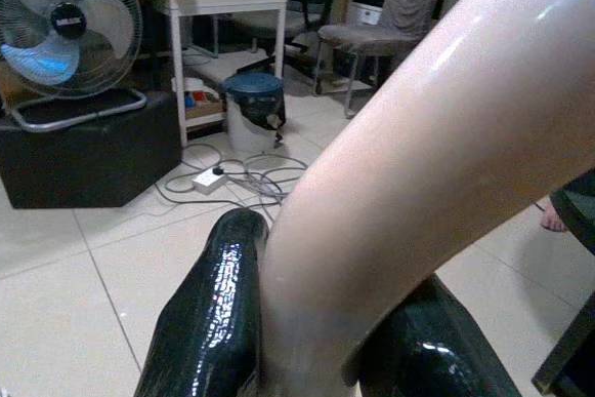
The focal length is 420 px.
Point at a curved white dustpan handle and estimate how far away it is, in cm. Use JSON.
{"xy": [373, 244], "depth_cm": 5.8}
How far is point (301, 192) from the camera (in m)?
0.07
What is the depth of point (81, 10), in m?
1.12
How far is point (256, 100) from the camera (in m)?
1.50
